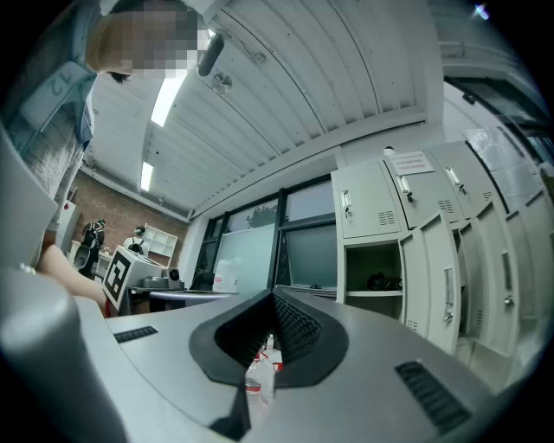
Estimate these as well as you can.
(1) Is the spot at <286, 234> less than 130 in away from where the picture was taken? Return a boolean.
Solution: true
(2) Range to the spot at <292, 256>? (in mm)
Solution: about 1634 mm
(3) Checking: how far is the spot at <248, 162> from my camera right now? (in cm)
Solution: about 200.9 cm
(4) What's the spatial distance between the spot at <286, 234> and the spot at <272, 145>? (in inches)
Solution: about 50.5 in
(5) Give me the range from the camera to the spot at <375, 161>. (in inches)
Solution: about 23.3 in
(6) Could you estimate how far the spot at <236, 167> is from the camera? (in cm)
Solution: about 212.9 cm
